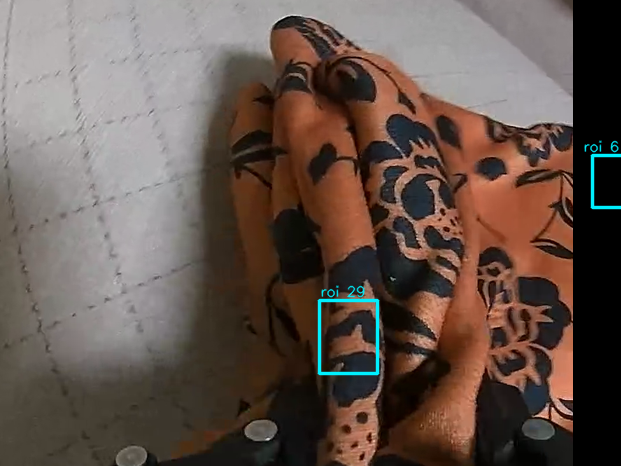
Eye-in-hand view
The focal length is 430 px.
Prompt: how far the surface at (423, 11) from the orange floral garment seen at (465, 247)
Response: The distance is about 13.2 inches.

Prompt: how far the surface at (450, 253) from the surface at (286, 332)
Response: They're about 2.2 inches apart.

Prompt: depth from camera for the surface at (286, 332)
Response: Its depth is about 5.0 inches.

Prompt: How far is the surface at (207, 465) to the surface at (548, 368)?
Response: roughly 5.3 inches

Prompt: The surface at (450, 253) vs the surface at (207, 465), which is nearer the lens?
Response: Closer: the surface at (207, 465)

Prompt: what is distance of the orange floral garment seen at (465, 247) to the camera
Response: It's about 4.3 inches away.

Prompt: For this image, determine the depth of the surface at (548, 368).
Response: Estimated at 5.4 inches.

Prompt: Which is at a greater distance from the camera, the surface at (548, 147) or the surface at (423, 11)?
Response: That would be the surface at (423, 11).

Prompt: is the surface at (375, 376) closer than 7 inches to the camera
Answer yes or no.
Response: Yes.

